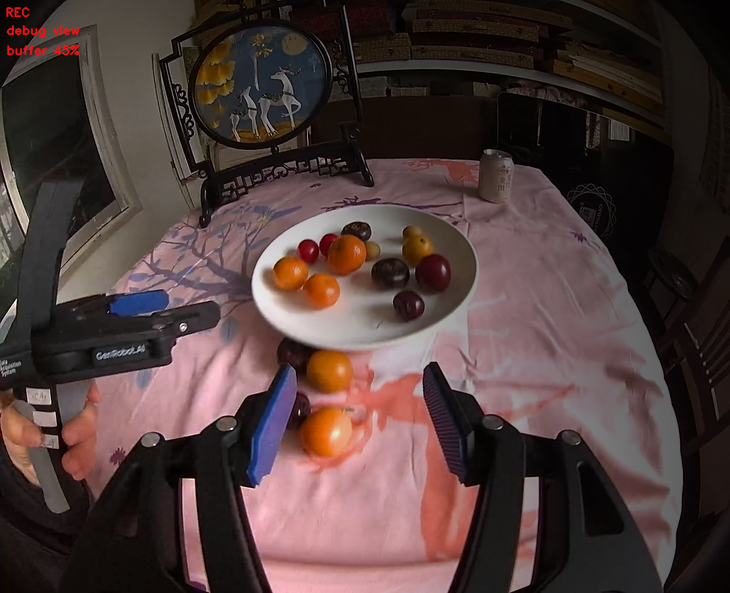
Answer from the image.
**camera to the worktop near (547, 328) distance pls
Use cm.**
23.9cm.

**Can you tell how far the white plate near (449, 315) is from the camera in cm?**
23.2cm.

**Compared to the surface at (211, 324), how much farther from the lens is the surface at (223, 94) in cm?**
24.3cm.

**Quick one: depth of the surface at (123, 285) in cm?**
40.5cm.

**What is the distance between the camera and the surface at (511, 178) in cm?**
41.4cm.

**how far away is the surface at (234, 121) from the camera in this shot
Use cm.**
46.0cm.

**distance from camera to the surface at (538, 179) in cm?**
51.1cm.

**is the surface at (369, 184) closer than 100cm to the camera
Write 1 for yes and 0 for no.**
1

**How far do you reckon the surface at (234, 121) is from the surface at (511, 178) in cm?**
55.6cm.

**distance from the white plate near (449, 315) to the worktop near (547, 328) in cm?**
11.5cm.

